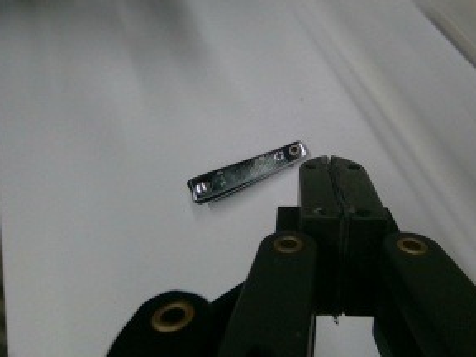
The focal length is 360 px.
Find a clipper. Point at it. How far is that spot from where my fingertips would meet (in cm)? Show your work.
Where the fingertips would meet: pixel (320, 179), depth ≈ 11.2 cm
Clipper: pixel (247, 172), depth ≈ 17.2 cm
Ahead = object depth - fingertip depth = 17.2 - 11.2 = 6.0 cm
Right of the fingertips ≈ -3.0 cm
Down from the fingertips ≈ 0.0 cm
Distance = sqrt(ahead^2 + right^2 + down^2) = sqrt(6.0^2 + (-3.0)^2 + 0.0^2) = 6.7 cm
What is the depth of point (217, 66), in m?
0.21
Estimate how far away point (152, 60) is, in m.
0.23
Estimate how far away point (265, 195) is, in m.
0.17
